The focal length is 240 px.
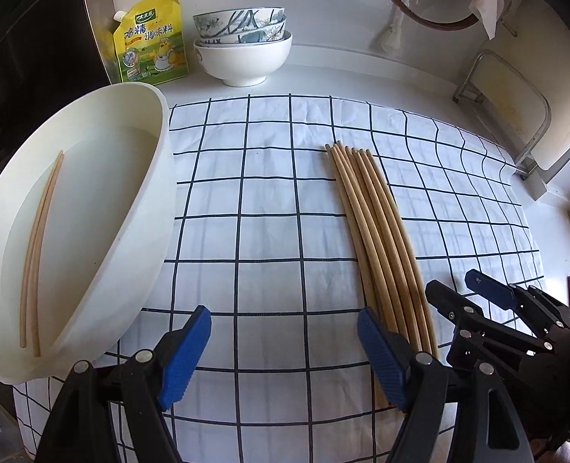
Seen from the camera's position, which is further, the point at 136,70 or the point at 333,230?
the point at 136,70

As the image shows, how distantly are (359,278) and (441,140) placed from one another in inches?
8.95

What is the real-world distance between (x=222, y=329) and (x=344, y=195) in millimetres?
145

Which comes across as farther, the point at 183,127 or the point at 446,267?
the point at 183,127

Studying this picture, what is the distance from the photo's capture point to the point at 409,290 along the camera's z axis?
161 mm

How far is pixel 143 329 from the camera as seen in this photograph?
13.9cm

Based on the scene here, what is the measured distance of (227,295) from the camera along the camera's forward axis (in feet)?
0.513

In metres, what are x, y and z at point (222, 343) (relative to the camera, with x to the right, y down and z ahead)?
(-0.041, 0.073, 0.140)

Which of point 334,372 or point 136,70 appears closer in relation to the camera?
point 334,372

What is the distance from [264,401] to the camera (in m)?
0.123

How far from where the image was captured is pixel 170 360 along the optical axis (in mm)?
70

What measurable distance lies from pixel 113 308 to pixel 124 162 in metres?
0.153

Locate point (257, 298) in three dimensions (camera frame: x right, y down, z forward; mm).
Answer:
(-19, 45, 157)

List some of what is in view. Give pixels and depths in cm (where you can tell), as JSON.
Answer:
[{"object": "dark grid", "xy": [269, 220], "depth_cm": 18.6}, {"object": "yellow seasoning pouch", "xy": [151, 45]}, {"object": "white oval tub", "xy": [145, 220], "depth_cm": 10.6}]

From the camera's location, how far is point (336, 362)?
5.45 inches

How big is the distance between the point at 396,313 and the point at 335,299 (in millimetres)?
46

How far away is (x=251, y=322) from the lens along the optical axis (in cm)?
14.8

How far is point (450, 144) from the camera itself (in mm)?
243
